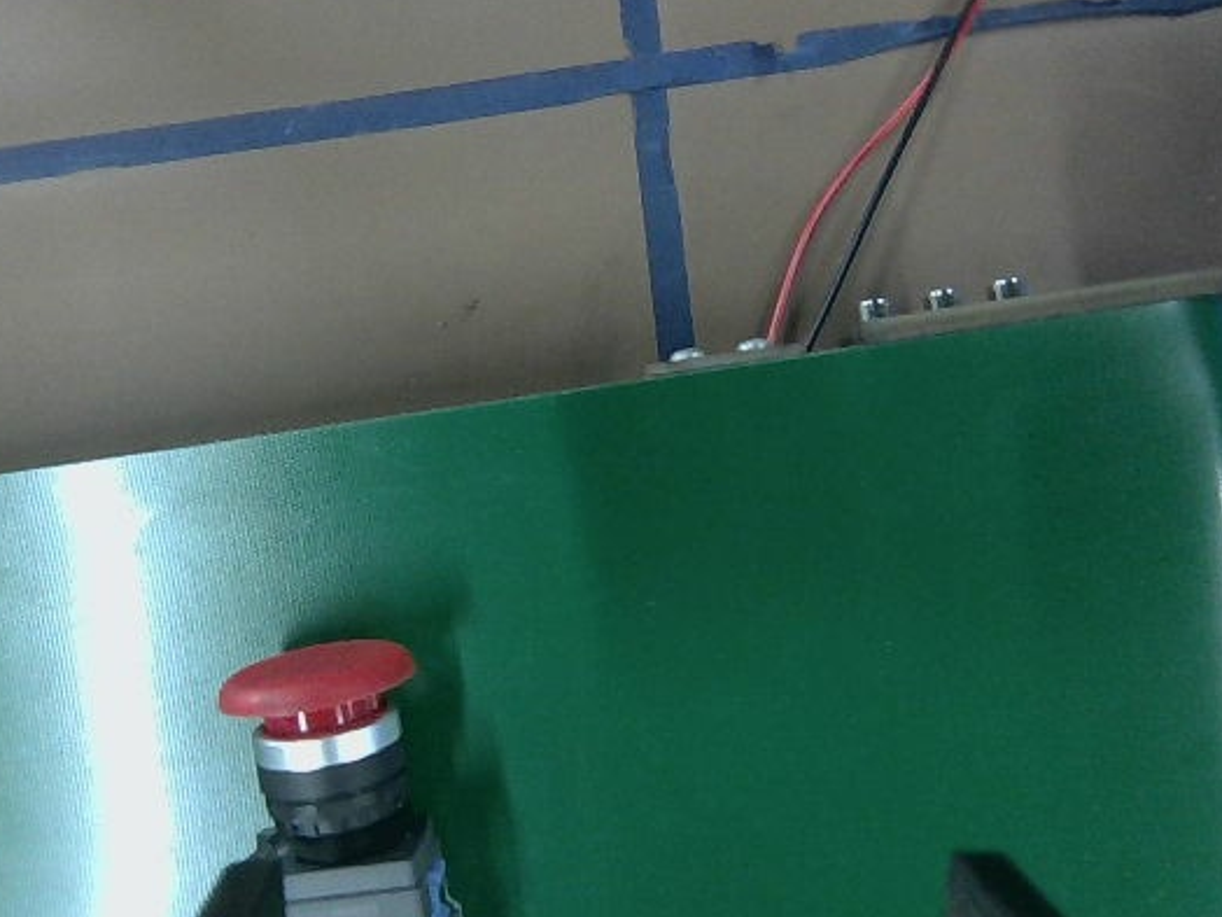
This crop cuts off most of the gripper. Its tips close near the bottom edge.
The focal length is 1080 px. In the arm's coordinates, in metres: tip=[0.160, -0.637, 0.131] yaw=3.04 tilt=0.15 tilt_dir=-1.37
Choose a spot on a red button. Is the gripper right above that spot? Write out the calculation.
Red button: pixel (320, 689)
Going straight down, the gripper lands at: (601, 766)
Error right in the image ≈ -0.055 m
Error up in the image ≈ 0.020 m
Image right, in the arm's axes = (cos(yaw), sin(yaw)) = (cos(3.04), sin(3.04)) = (-0.995, 0.101)
Image up, in the arm's axes = (-sin(yaw), cos(yaw)) = (-0.101, -0.995)
Move = error right × image right + error up × image up = -0.055 × (-0.995, 0.101) + 0.020 × (-0.101, -0.995) = (0.053, -0.025) m
New position = tip + move = (0.160, -0.637) + (0.053, -0.025) = (0.213, -0.662) m
Length of the move = √(0.053² + (-0.025)²) = 0.059 m
Lined up (within 0.02 m)? 0.059 ≥ 0.02, so no
